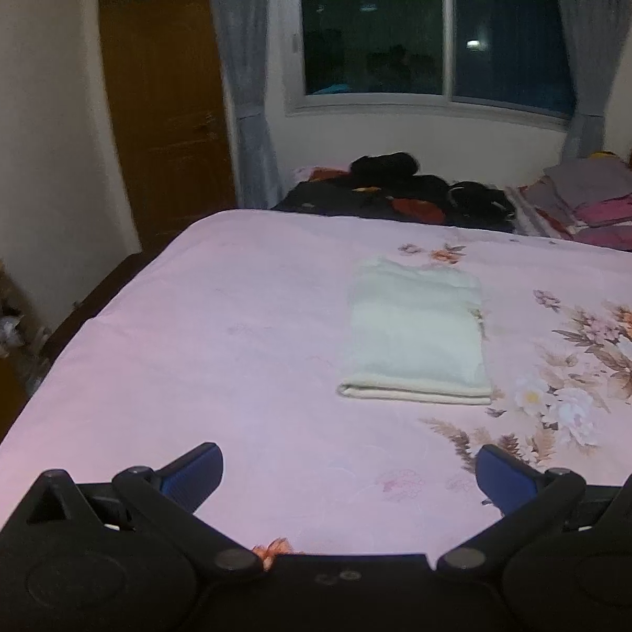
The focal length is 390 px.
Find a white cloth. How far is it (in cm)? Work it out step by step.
Position in the image: (417, 336)
Edge pixels: (351, 326), (481, 335)
Size in pixels = √((481 - 351)² + (335 - 326)²) = 130 px
Real size ≈ 17.4 cm
Depth = focal length × real size / size in pixels = 390 × 17.4 / 130 = 52.2 cm
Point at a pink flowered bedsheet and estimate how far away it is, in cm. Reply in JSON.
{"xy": [225, 343], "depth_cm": 49.4}
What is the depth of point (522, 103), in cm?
162.2
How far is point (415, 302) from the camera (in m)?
0.54
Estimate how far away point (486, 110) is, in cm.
166.7
